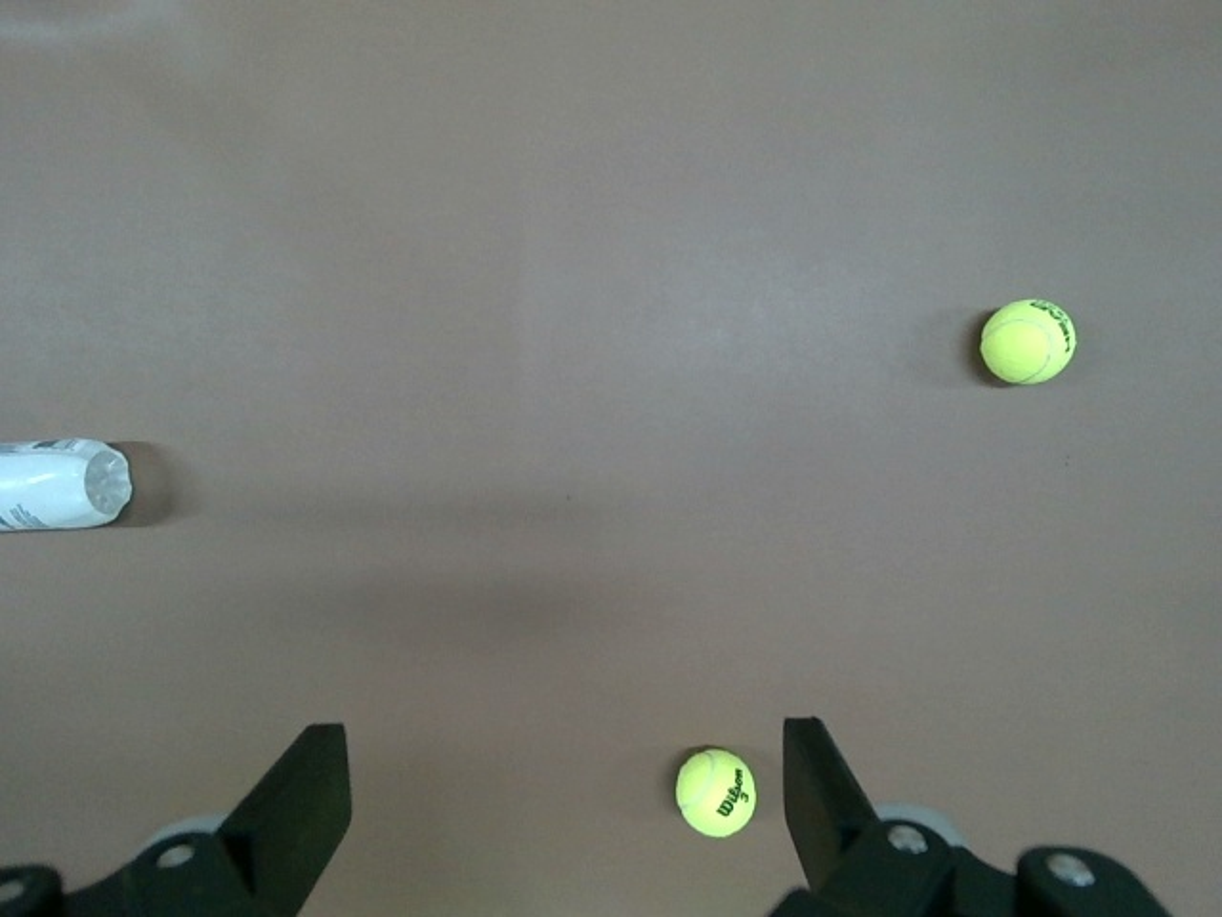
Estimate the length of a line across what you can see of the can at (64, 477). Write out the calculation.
True span: about 7.2 cm
Opposite edges: (63, 441), (67, 528)
Span in pixels = sqrt((67 - 63)^2 + (528 - 441)^2) = 87 px
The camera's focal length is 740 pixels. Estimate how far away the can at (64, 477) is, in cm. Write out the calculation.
Depth = focal length * true span / span in pixels = 740 * 7.2 / 87 = 61.2 cm
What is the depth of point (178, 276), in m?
0.63
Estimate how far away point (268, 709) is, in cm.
67.3
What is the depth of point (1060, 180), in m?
0.60
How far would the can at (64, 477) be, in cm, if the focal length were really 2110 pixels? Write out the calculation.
Depth = focal length * true span / span in pixels = 2110 * 7.2 / 87 = 174.6 cm
